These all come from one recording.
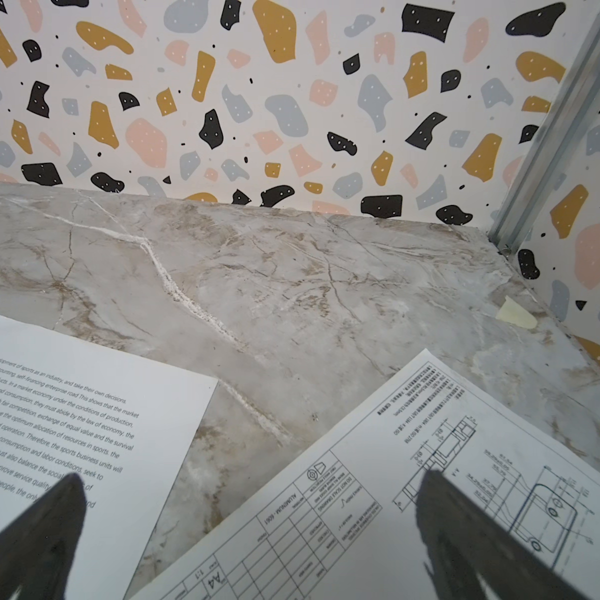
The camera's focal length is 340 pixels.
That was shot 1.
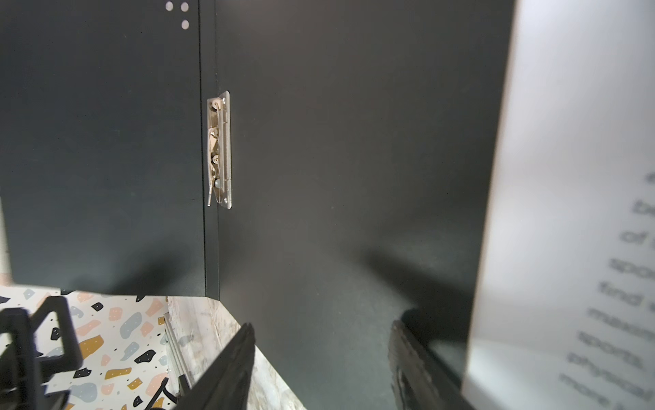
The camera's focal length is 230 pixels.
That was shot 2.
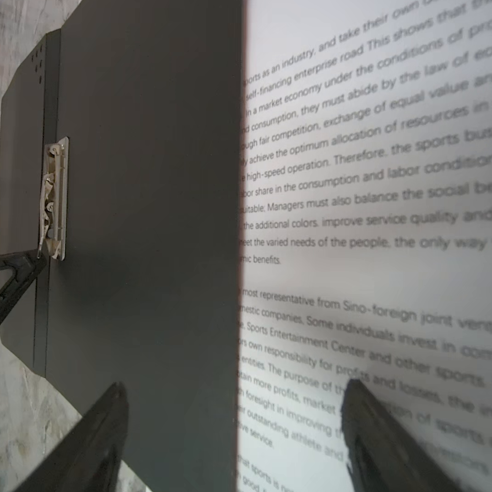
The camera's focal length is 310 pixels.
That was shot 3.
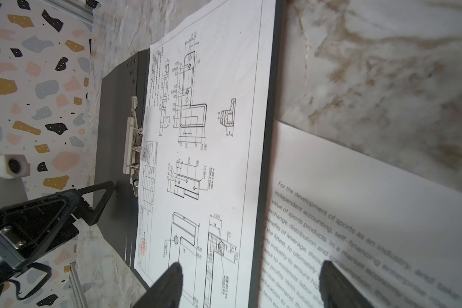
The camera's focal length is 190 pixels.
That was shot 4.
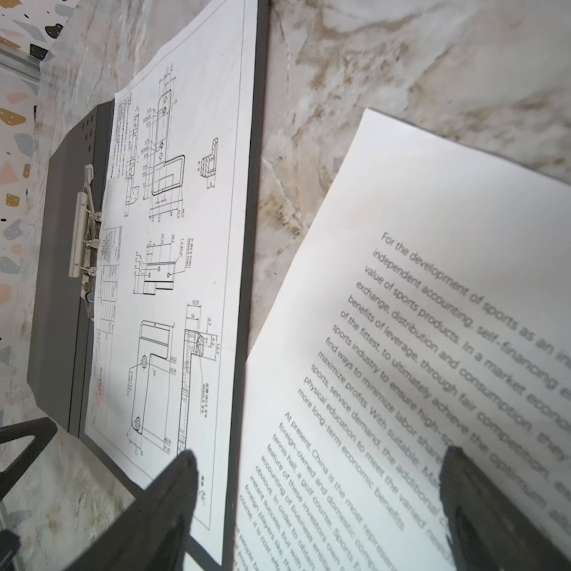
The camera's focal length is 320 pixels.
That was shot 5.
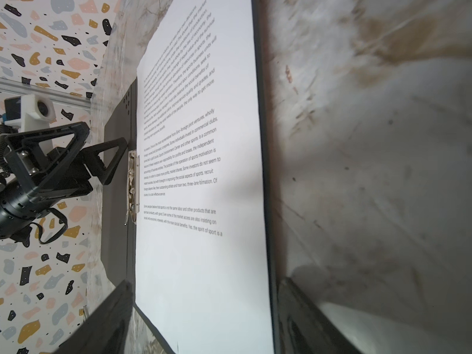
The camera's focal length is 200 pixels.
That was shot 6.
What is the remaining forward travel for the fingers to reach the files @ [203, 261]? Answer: About 0.042 m, forward only.
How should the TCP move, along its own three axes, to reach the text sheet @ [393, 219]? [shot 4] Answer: Should be 0.067 m to the right, 0.027 m up and 0.004 m forward.
